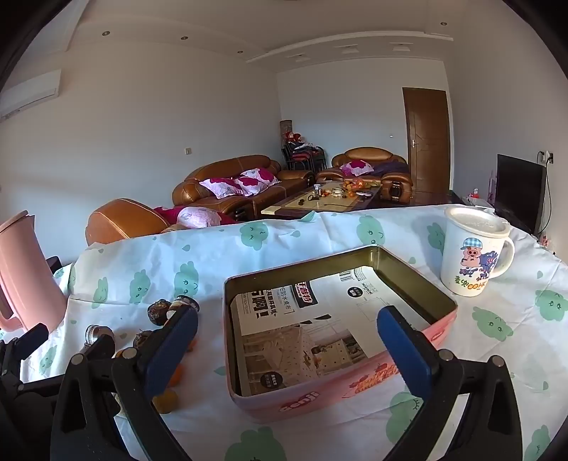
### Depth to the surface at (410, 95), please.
2.93 meters

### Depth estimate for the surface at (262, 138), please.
3.76 meters

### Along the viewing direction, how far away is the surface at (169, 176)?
2.35 meters

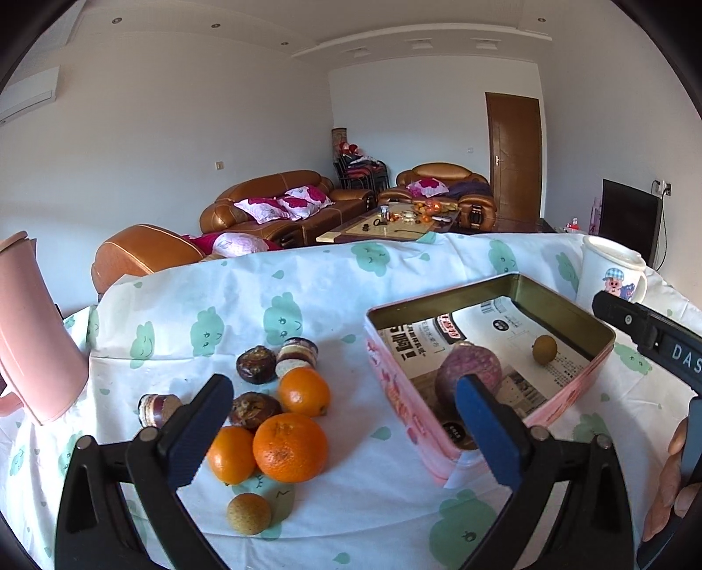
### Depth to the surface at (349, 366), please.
0.24 meters

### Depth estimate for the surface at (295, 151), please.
3.33 meters

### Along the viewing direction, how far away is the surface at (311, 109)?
3.42 meters

